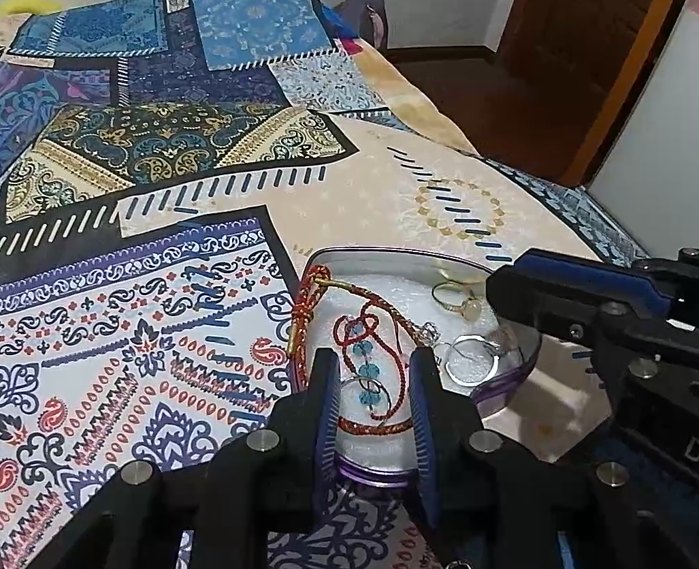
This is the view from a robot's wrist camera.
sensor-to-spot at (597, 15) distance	126cm
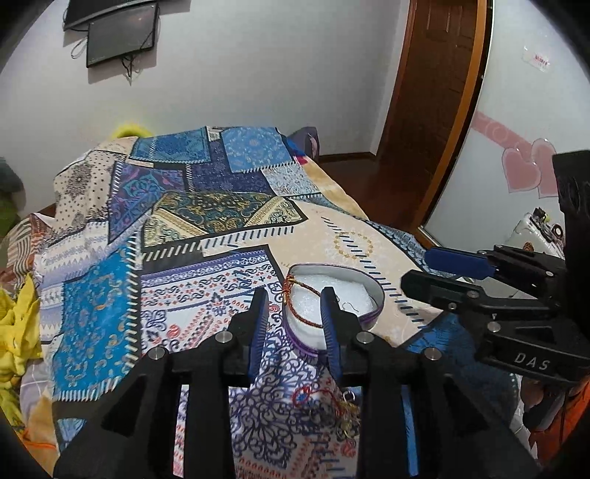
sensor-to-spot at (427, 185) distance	164cm
